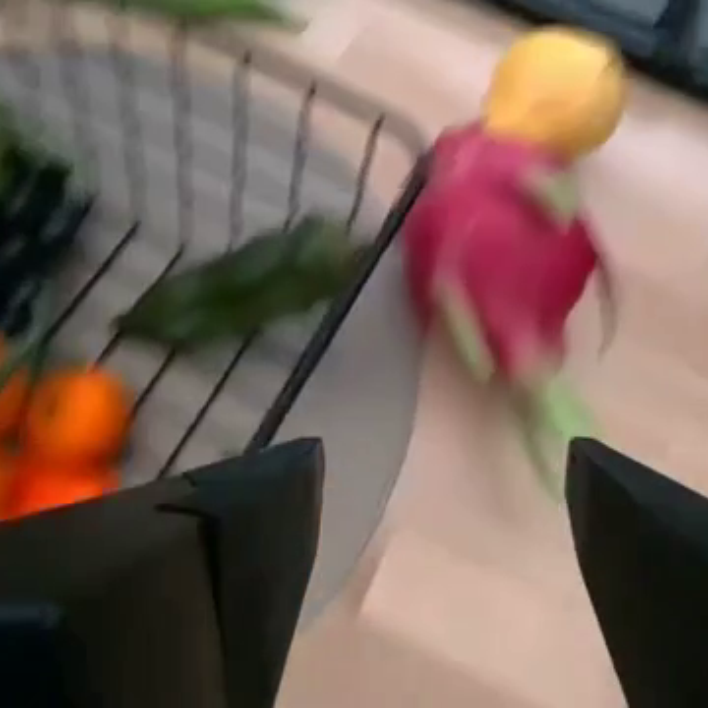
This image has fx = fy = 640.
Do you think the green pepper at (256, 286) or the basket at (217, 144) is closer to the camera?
the green pepper

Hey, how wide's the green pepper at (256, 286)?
3.5 centimetres

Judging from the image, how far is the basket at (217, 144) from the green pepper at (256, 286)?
14.0 centimetres

